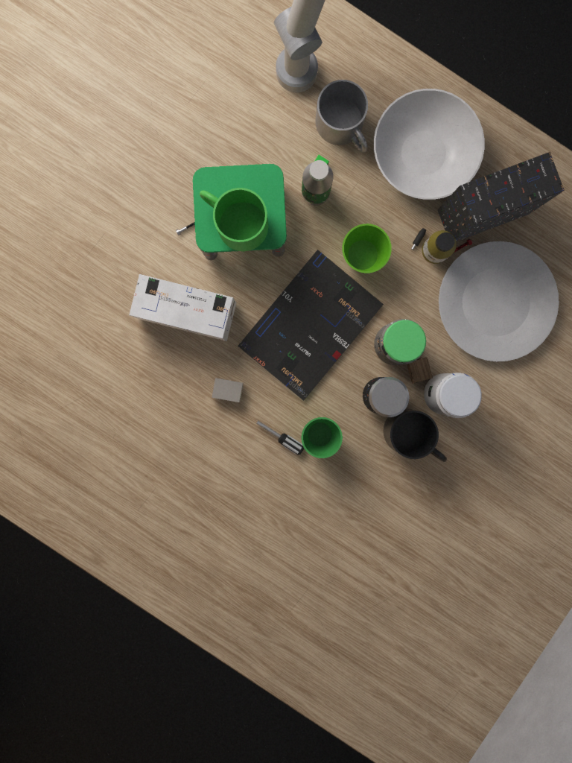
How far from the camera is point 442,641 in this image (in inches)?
58.31

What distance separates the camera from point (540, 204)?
1.37 m

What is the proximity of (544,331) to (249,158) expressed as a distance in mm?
603

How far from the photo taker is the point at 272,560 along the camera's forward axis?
148.0cm

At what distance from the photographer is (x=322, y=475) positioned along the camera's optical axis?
4.855 feet

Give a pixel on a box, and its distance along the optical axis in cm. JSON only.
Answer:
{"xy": [500, 197], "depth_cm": 128.8}

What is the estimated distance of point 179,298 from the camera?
1.38m

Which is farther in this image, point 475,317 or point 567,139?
point 567,139

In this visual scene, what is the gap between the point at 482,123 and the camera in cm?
147.7

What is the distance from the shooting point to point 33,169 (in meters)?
1.48

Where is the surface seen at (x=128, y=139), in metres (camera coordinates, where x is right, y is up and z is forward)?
(-0.280, 0.429, 1.477)

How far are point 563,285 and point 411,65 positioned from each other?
474 millimetres

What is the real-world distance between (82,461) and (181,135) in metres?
0.60

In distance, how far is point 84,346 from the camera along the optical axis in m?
1.48

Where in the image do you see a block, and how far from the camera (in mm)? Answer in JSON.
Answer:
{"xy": [419, 370], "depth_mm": 1455}

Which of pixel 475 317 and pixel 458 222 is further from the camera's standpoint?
pixel 475 317

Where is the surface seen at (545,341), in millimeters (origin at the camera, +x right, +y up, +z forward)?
(461, 71, 1478)

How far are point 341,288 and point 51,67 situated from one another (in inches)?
25.51

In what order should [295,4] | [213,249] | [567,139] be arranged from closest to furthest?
[295,4], [213,249], [567,139]
